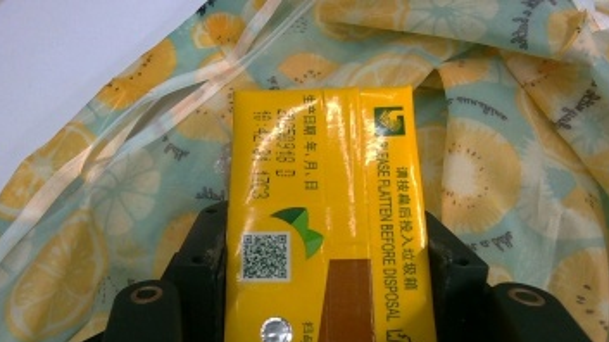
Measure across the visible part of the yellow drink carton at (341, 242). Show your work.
Actual size ≈ 4.3 cm
Edges: (226, 242), (426, 242)
Size in the image = 426 - 226 = 200 px
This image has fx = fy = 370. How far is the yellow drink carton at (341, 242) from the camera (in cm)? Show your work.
Depth = focal length × actual size / size in the image = 370 × 4.3 / 200 = 8.0 cm
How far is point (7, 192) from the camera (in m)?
0.153
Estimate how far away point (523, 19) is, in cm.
14.4
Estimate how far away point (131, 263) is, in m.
0.167
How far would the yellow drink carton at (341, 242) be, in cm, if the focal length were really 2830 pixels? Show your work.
Depth = focal length × actual size / size in the image = 2830 × 4.3 / 200 = 60.8 cm
